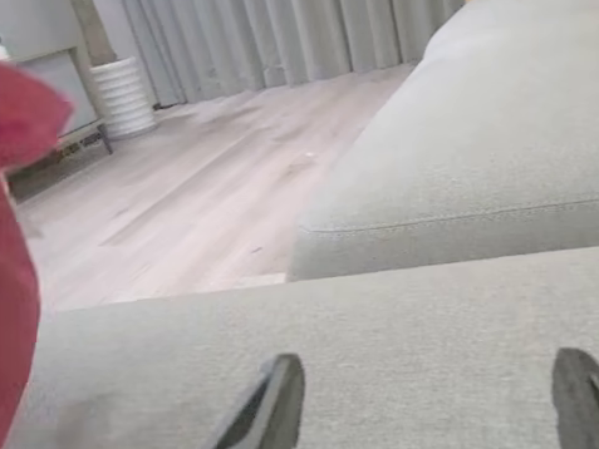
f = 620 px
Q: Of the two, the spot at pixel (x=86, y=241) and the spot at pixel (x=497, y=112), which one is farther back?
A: The spot at pixel (x=86, y=241)
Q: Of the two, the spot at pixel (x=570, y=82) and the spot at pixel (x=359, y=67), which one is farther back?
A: The spot at pixel (x=359, y=67)
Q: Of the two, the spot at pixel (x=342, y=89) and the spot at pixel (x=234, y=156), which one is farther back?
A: The spot at pixel (x=342, y=89)
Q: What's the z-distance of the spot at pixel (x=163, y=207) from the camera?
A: 2.17 m
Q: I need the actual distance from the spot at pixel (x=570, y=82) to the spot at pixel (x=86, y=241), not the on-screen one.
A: 1.61 m
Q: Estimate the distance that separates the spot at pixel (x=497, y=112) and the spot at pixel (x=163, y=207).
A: 1.58 m
